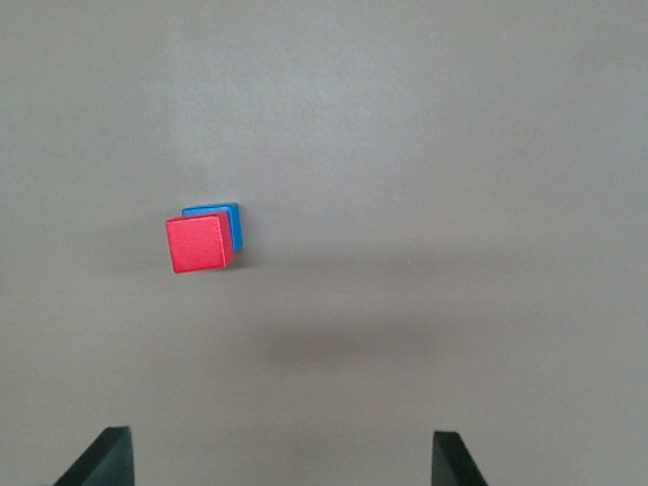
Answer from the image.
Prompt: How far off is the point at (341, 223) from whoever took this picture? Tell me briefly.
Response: Estimated at 21.9 inches.

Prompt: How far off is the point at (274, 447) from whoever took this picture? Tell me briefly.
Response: Estimated at 23.3 inches.

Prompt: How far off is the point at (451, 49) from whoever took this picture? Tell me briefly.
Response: Estimated at 21.0 inches.

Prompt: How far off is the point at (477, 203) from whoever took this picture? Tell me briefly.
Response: Estimated at 21.9 inches.

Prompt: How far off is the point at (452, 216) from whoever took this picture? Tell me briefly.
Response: Estimated at 22.0 inches.

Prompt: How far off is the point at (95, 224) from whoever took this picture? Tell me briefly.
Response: Estimated at 21.8 inches.

